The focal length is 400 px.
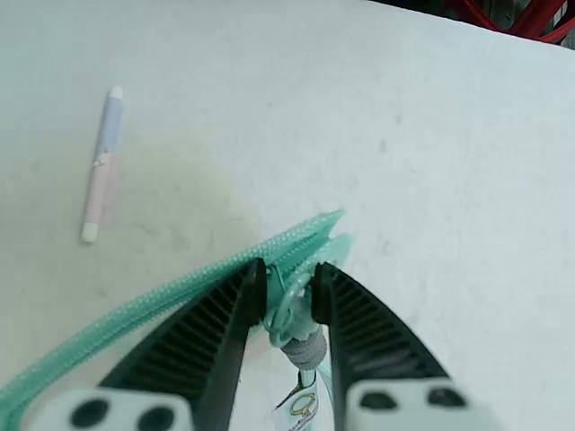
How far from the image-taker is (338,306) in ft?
0.367

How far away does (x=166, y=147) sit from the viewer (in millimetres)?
324

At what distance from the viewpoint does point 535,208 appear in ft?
1.074

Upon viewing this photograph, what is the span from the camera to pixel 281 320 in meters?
0.136

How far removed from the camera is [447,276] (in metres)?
0.317

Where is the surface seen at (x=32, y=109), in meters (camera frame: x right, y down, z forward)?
(-0.212, -0.085, 0.326)

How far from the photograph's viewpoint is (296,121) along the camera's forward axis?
0.332 metres

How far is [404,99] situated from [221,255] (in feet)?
0.646

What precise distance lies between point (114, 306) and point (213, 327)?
0.761 ft

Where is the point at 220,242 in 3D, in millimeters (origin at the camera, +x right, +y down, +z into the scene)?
(-59, 21, 313)

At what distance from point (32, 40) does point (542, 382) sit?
1.609 feet

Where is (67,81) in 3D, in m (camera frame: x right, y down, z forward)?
(-0.186, -0.110, 0.331)

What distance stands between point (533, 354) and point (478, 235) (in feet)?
0.322

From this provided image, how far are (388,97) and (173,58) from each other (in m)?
0.181

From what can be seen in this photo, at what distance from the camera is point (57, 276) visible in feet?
0.998

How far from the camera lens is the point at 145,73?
13.15 inches

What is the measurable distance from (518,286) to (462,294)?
0.149 feet

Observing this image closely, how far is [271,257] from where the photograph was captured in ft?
0.473
